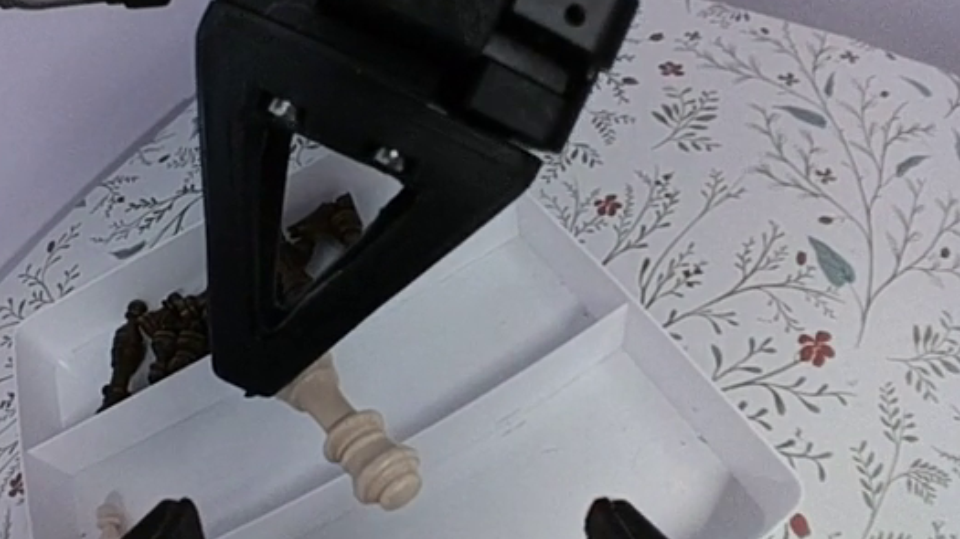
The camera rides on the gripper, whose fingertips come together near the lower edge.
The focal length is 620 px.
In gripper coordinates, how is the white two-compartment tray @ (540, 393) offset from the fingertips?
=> Right by 0.059m, down by 0.078m, forward by 0.123m.
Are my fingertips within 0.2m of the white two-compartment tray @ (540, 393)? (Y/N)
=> Y.
